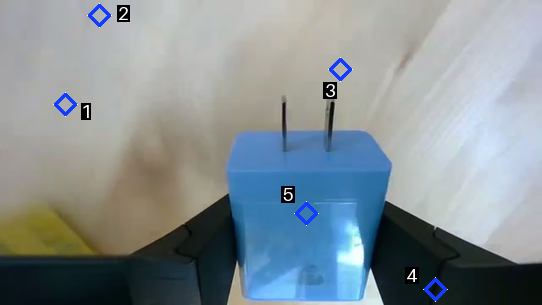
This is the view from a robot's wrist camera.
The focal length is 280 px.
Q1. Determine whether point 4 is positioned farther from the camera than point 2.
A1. No

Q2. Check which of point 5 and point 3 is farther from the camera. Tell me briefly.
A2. Depth comparison of point 5 and point 3: the farther is point 3.

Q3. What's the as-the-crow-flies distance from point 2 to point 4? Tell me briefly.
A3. As the crow flies, point 2 to point 4 is 14.4 cm.

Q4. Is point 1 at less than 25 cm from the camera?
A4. Yes

